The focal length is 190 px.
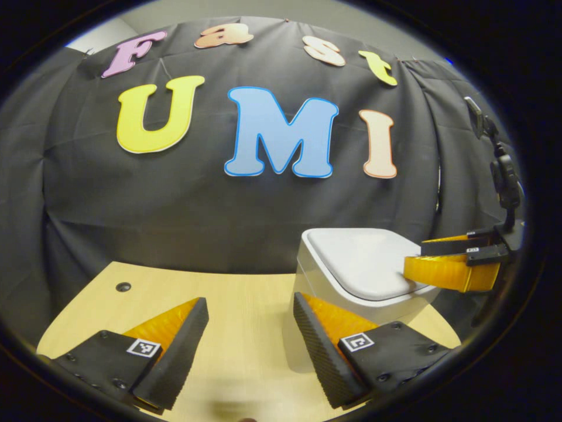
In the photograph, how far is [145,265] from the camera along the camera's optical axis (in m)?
0.549

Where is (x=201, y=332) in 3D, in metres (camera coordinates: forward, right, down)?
(0.107, -0.057, 0.108)

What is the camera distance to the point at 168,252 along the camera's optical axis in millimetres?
563

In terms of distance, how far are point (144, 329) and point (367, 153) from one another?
803 millimetres

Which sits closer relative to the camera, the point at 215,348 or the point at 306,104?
the point at 215,348

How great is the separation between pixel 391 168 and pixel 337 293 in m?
0.697

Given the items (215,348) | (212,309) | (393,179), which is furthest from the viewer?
(393,179)

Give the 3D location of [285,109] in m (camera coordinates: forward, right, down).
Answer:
(0.532, 0.033, -0.375)

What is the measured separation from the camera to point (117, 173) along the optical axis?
43.5 centimetres

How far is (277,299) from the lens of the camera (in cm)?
56.0

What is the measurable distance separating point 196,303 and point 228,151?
0.512 metres

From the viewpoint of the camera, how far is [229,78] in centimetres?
45.7

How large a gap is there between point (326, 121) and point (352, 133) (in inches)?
4.71

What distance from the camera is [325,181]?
25.34 inches

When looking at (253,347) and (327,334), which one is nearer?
(327,334)

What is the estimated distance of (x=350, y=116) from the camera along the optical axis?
0.596 m

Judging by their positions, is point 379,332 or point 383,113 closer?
point 379,332

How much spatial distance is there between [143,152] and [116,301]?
1.854ft

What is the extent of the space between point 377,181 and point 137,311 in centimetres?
100.2

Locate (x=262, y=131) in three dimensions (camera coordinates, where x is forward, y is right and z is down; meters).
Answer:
(0.528, -0.047, -0.277)

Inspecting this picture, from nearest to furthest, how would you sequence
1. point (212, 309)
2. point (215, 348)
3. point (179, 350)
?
point (179, 350) → point (215, 348) → point (212, 309)

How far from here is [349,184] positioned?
67.2 centimetres

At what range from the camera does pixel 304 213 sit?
65.7 centimetres
